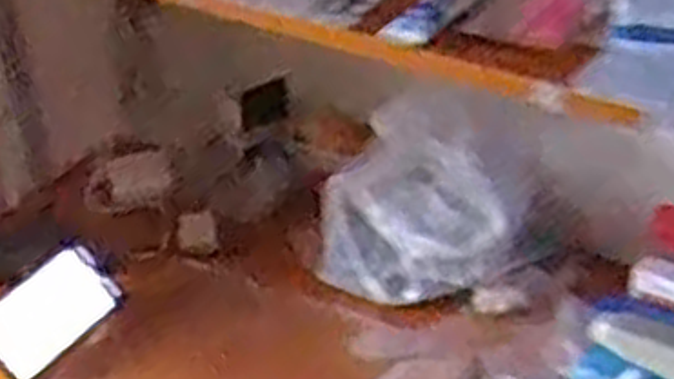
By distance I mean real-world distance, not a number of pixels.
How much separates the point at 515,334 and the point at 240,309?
271 millimetres

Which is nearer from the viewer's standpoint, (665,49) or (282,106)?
(665,49)

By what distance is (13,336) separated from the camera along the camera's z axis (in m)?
1.185

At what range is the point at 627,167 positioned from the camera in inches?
46.73

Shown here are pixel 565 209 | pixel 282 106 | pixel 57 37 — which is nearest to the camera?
pixel 565 209

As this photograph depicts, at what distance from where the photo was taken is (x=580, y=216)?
1236 mm

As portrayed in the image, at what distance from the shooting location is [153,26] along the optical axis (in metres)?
1.476

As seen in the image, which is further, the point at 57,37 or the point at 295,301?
the point at 57,37

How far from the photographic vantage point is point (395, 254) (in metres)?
1.191

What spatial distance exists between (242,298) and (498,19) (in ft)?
1.413

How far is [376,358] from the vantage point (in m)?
1.173

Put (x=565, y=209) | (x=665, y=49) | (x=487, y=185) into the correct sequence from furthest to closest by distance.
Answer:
(x=565, y=209), (x=487, y=185), (x=665, y=49)

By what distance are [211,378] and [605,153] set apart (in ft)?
1.408

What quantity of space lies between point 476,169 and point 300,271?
0.224 m

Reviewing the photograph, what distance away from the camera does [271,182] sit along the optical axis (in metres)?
1.314

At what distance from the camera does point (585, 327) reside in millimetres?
1118

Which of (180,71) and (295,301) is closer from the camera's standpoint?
(295,301)

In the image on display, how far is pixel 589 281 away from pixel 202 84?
531 millimetres

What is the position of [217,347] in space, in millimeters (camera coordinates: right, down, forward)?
(-117, 155, 1213)

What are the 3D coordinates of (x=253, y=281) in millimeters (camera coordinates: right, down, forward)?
(-84, 93, 1252)

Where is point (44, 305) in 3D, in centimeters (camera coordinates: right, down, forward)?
(-28.8, 11.4, 120.9)

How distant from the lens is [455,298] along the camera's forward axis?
1.176 m

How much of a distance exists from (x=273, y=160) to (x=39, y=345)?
1.049ft
